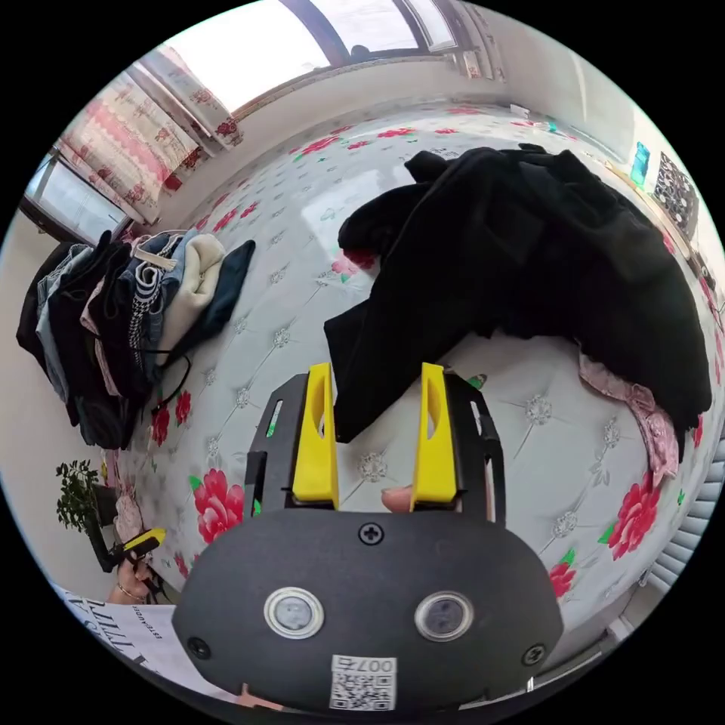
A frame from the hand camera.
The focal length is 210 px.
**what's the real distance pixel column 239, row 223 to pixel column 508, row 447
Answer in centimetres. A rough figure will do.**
Roughly 94 centimetres in a straight line.

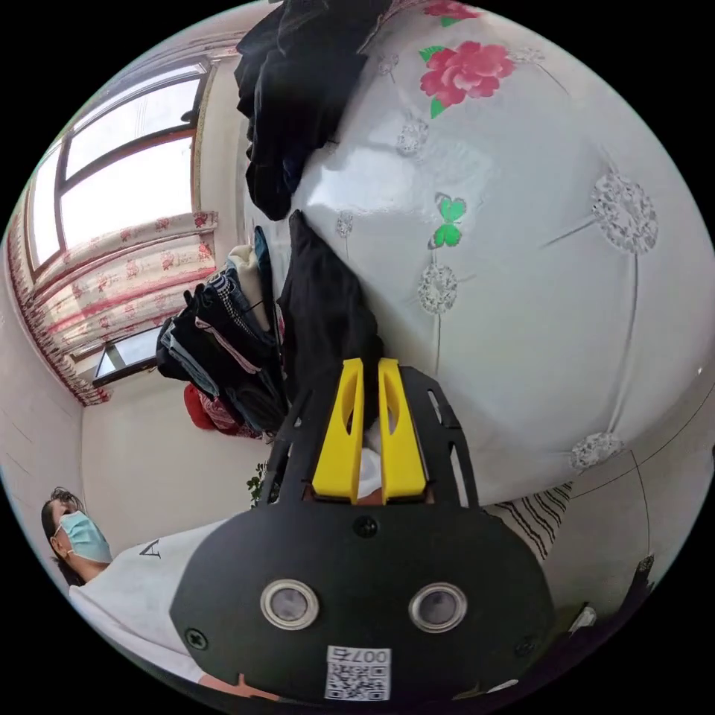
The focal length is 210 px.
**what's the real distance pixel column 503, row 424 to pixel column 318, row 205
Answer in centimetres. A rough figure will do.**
Roughly 33 centimetres in a straight line.

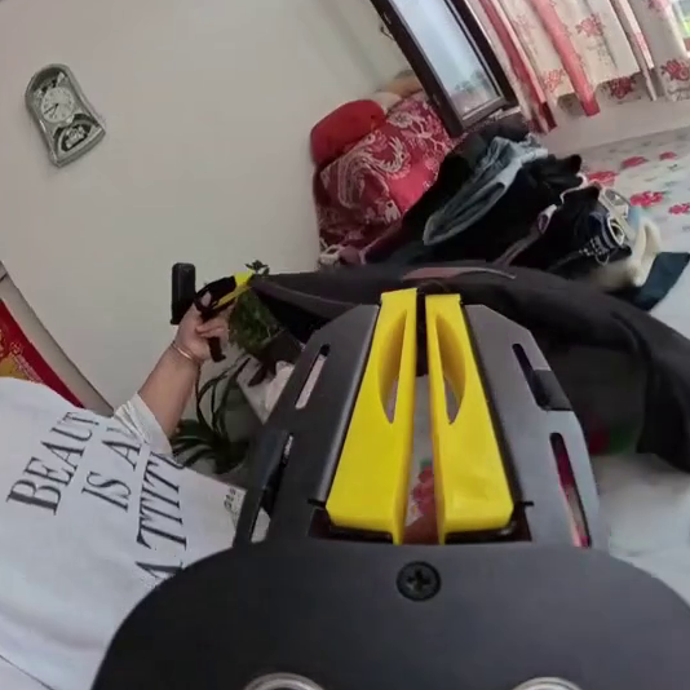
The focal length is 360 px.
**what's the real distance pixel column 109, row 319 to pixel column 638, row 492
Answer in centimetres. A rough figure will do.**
Roughly 209 centimetres in a straight line.

